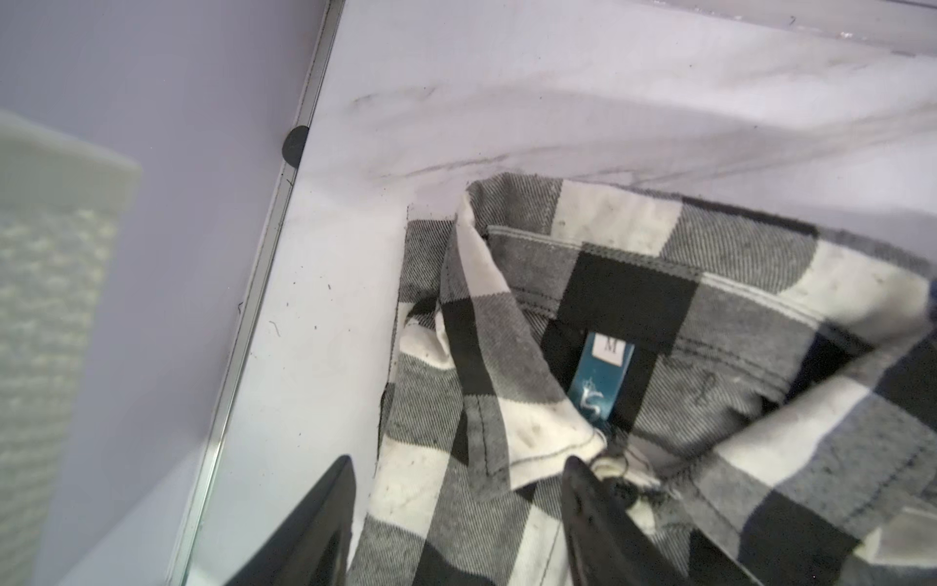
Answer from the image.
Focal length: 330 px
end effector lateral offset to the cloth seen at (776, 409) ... 10.3 cm to the right
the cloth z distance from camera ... 10.7 cm
